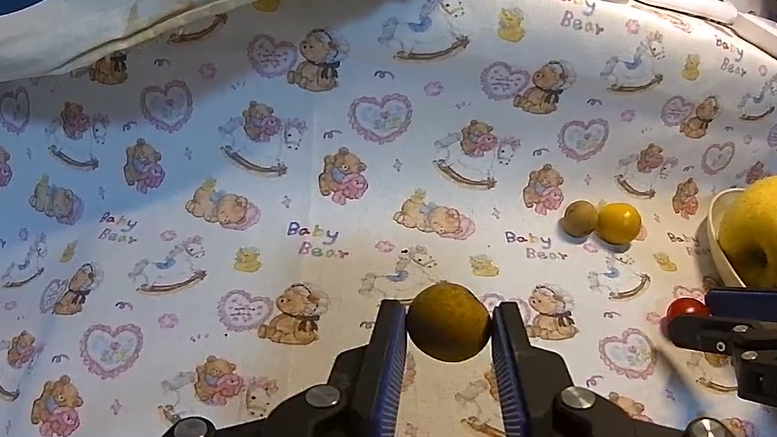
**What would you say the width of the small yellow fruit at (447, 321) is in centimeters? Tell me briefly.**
About 2.4cm.

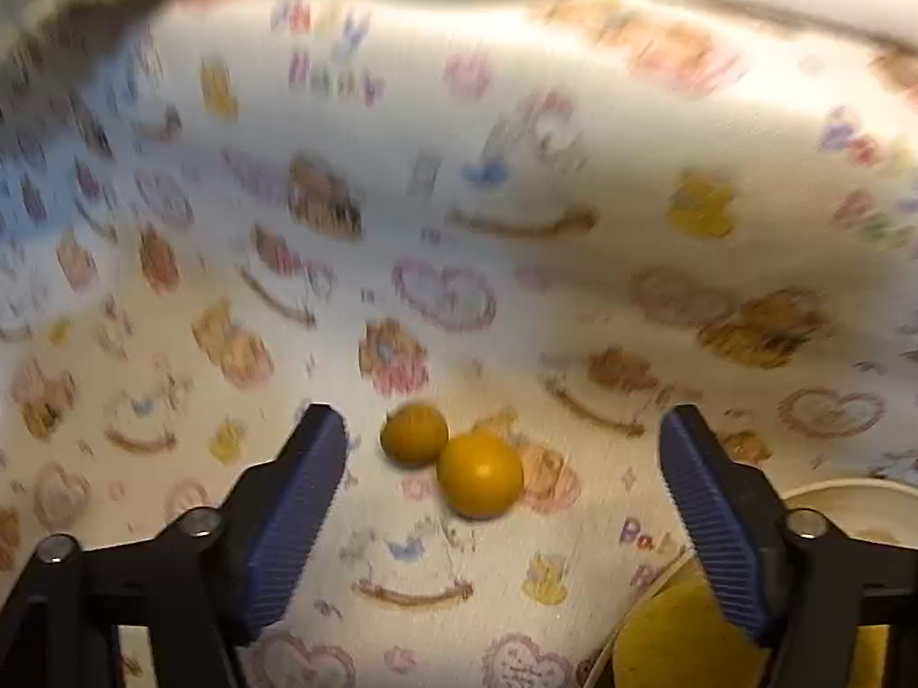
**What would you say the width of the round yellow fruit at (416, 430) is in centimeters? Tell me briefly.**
About 2.2cm.

